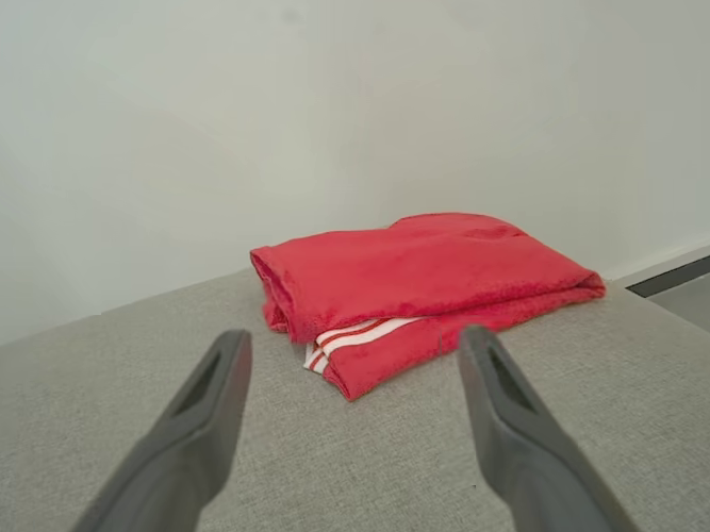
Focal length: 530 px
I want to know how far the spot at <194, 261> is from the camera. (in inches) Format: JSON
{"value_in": 24.8}

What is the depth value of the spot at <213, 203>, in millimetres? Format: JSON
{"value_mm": 614}

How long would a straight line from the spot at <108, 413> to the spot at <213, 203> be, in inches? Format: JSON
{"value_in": 13.7}

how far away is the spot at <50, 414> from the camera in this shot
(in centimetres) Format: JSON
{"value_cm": 31.6}

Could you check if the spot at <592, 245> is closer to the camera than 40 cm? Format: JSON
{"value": false}

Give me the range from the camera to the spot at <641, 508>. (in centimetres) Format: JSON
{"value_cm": 20.7}

